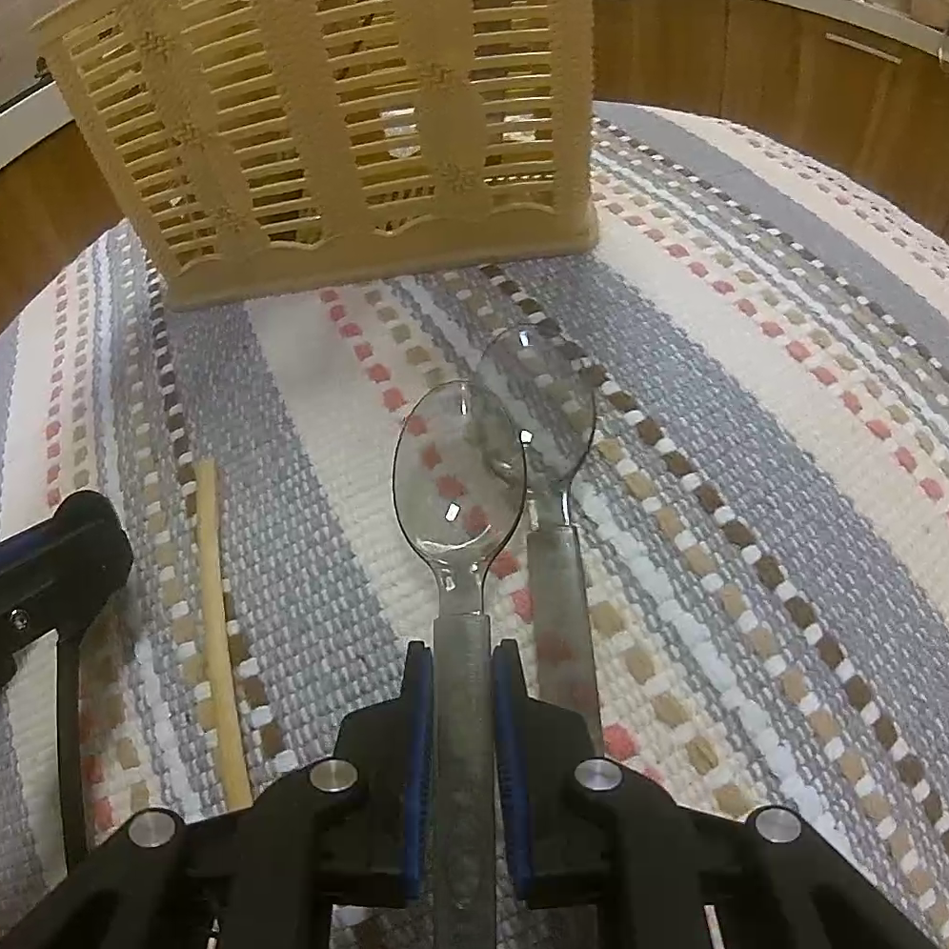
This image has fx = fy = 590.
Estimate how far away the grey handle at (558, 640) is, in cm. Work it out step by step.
Physical span ≈ 1.4 cm
Edge pixels: (534, 643), (592, 637)
Apparent span = √((592 - 534)² + (643 - 637)²) = 58 px
Distance = focal length × physical span / apparent span = 590 × 1.4 / 58 = 14.2 cm
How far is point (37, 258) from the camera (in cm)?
42.9
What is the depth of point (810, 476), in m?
0.147
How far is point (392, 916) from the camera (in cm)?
10.6
